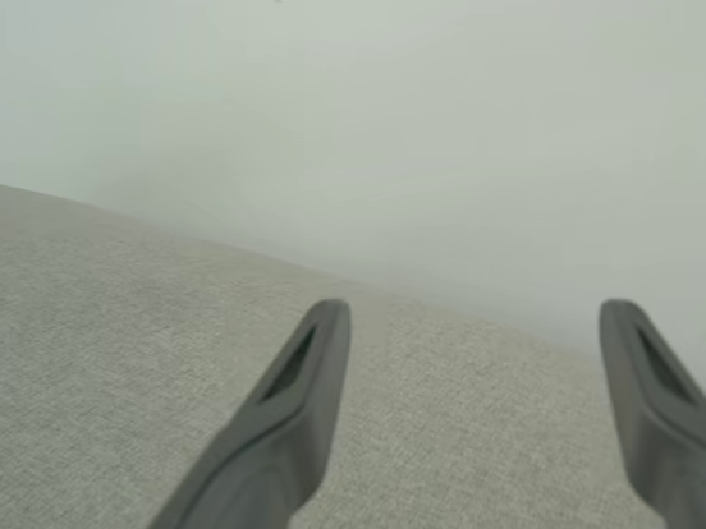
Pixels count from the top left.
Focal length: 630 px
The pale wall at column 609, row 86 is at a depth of 436 mm.
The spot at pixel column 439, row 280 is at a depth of 567 mm.
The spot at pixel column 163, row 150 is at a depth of 717 mm.
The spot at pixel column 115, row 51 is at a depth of 710 mm.
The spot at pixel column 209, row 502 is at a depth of 74 mm.
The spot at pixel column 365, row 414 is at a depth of 262 mm.
